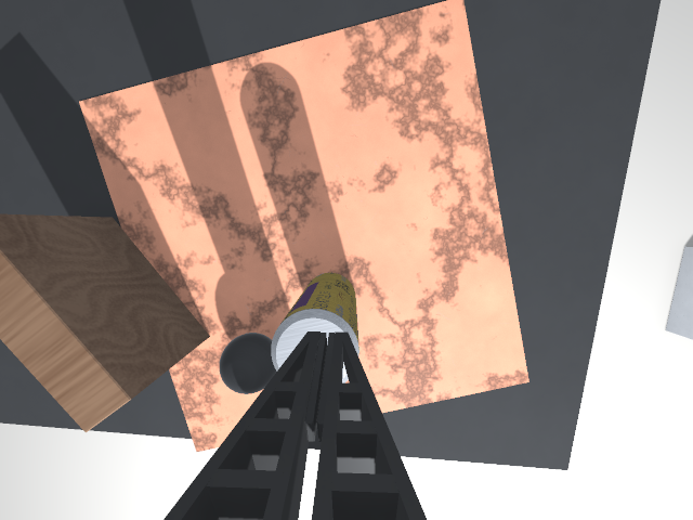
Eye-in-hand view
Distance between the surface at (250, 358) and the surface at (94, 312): 12.1 centimeters
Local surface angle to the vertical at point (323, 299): 0 degrees
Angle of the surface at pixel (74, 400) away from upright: 90 degrees
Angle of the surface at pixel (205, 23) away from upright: 90 degrees
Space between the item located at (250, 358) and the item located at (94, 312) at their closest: 2.7 centimeters
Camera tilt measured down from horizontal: 83 degrees
